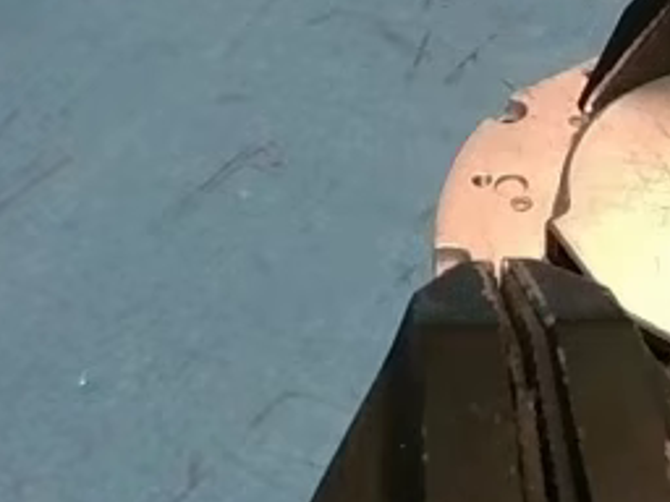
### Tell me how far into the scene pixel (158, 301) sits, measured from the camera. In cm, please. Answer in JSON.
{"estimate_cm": 20.1}

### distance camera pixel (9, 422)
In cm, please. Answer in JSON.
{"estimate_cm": 18.5}

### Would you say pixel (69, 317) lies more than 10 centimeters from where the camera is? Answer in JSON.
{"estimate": true}

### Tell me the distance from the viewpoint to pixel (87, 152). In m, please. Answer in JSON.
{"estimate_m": 0.237}

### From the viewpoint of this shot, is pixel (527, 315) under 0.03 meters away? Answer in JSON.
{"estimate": false}

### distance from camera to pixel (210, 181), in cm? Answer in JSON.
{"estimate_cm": 22.5}

